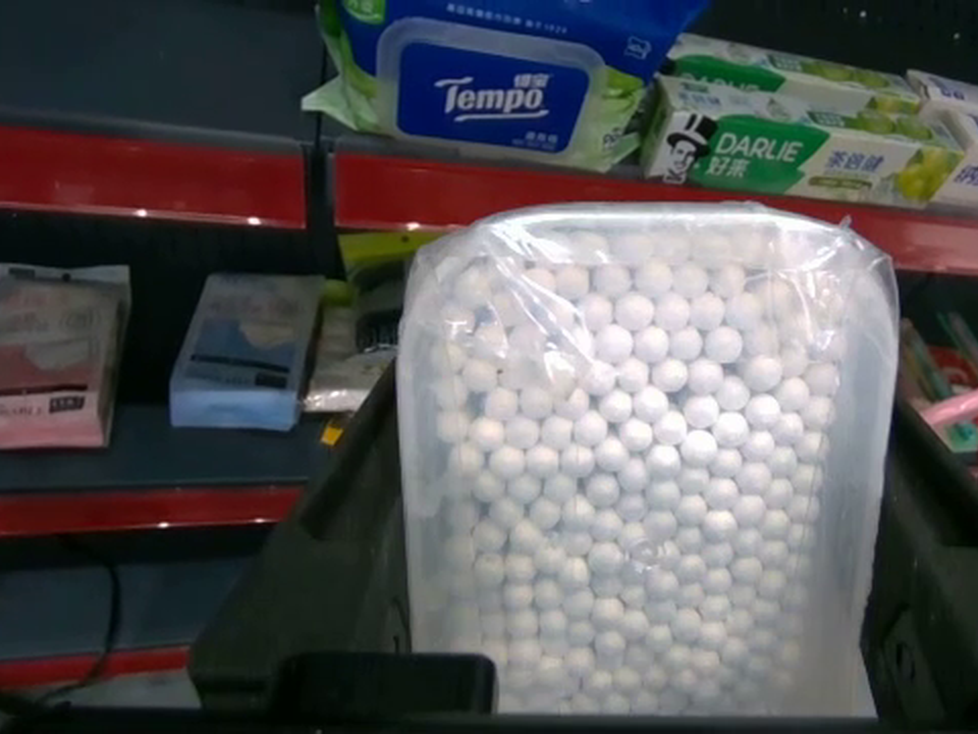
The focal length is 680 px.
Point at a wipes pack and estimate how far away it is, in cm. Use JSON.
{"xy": [492, 82], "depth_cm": 34.4}
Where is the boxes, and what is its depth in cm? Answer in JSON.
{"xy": [797, 141], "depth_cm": 42.1}
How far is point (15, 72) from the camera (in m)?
0.352
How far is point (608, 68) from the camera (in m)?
0.348
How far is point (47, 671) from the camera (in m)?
0.888
